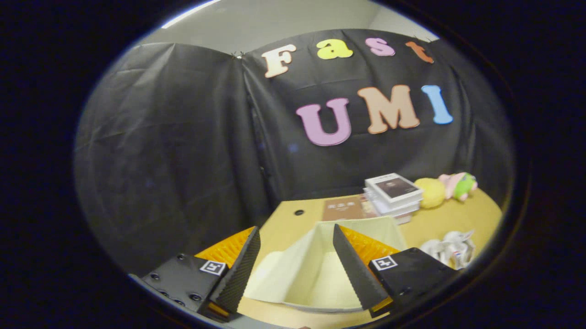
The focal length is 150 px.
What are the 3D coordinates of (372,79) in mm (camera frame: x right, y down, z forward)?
(475, -653, 680)

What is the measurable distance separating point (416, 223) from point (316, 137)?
783 mm

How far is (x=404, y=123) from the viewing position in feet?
2.361

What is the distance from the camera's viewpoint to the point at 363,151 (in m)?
0.871

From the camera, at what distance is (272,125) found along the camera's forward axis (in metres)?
0.958

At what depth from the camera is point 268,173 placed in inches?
41.59

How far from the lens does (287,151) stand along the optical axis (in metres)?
1.011

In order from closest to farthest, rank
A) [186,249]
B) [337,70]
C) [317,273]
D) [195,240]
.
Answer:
[317,273] < [186,249] < [195,240] < [337,70]

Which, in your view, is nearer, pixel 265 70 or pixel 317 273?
pixel 317 273

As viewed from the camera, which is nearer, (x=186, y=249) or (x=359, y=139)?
(x=186, y=249)

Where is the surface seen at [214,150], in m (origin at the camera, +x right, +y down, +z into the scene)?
(-0.393, -0.113, 0.642)

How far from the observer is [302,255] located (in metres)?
0.246

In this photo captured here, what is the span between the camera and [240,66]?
0.854 metres

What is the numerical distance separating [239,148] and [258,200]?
0.384 m

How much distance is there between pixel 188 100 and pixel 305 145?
76.1 cm

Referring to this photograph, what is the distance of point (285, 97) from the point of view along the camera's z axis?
890mm

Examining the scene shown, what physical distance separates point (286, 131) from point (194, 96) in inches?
24.92

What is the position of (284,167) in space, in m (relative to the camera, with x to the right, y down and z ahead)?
(-0.079, -0.027, 1.030)

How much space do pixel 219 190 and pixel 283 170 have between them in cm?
49.0

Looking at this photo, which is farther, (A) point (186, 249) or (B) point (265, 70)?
(B) point (265, 70)

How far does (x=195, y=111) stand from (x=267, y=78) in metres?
0.618

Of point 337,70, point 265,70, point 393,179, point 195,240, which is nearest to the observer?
point 195,240

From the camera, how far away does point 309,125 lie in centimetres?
91.5
